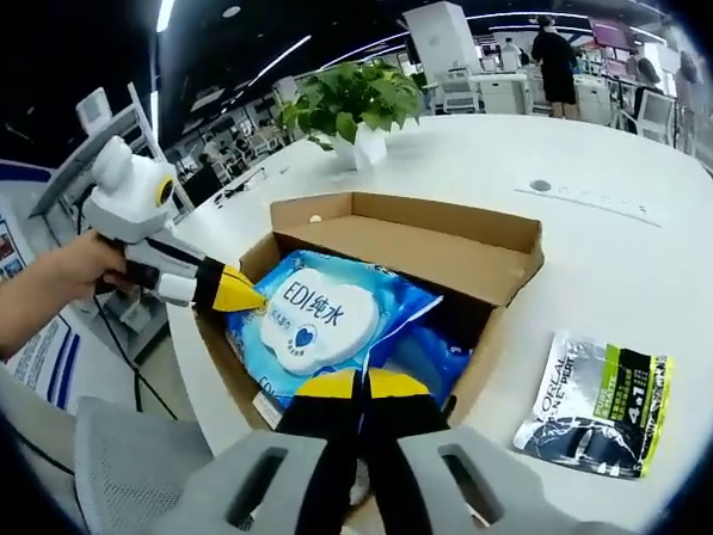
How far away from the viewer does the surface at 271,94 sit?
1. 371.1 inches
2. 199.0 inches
2. 199.0 inches

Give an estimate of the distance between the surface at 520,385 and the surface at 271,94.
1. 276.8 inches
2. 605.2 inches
1. 276.8 inches

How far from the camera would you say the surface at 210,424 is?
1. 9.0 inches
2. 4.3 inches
1. 9.0 inches

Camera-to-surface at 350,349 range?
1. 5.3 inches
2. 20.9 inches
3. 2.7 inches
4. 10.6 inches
1. 5.3 inches

